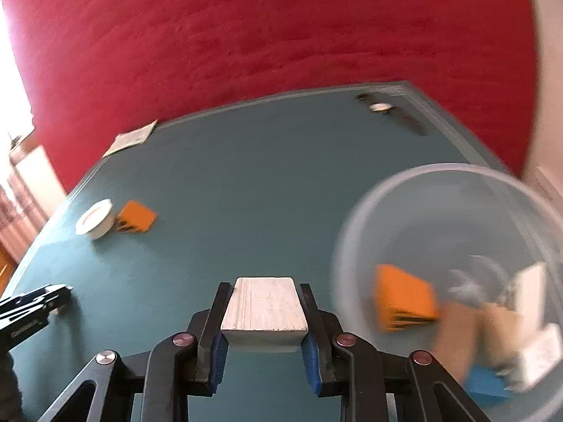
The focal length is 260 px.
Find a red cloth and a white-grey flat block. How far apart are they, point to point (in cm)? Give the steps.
Red cloth: pixel (262, 30), depth ≈ 45.4 cm
White-grey flat block: pixel (264, 308), depth ≈ 10.2 cm
Difference in the image plane ≈ 45.3 cm
Depth difference = 45.4 − 10.2 = 35.2 cm
Distance = √(difference in the image plane² + depth difference²) = √(45.3² + 35.2²) = 57.4 cm
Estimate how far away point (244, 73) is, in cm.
52.7
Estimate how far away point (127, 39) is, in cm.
47.1
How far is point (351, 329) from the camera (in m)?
0.122
